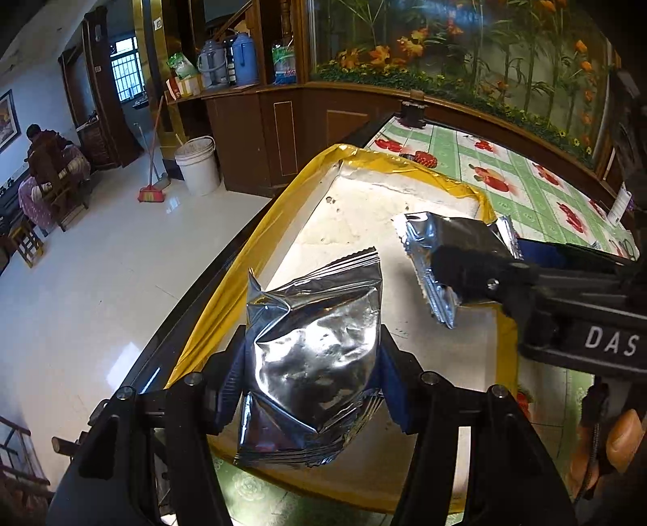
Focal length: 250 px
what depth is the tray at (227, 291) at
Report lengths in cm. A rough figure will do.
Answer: I'd estimate 14 centimetres.
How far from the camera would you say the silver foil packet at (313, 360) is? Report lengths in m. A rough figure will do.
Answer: Somewhere near 0.09 metres.
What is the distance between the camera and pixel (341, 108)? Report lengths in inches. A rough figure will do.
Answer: 44 inches from the camera.
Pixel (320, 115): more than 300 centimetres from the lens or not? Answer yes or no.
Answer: no
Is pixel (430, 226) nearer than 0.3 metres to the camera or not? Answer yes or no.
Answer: yes
